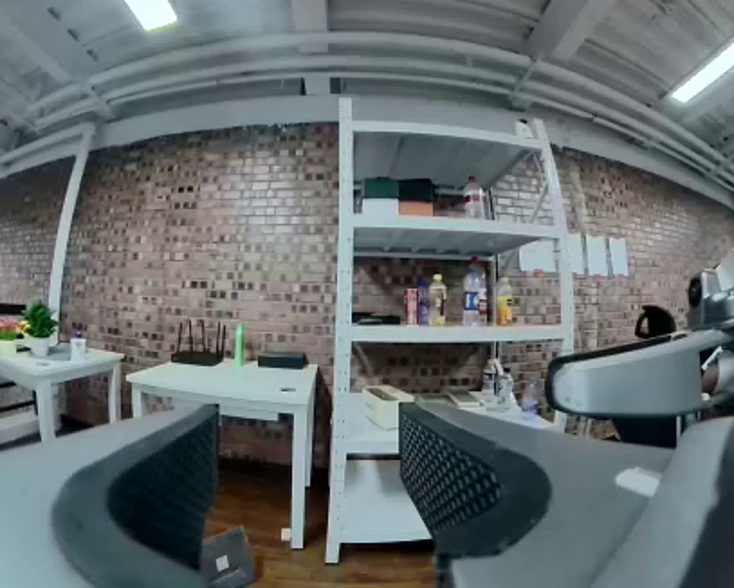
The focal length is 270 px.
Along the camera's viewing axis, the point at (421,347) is 1.62 meters out.
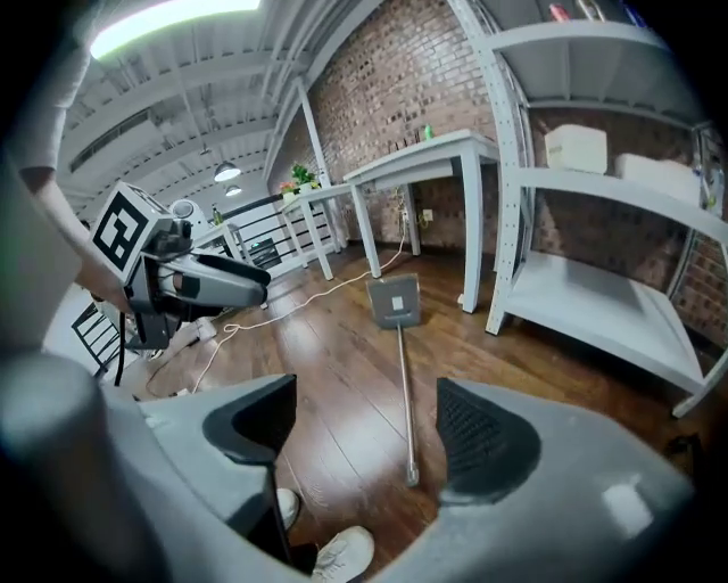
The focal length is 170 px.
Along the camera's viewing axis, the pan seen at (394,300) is 0.82 meters out.
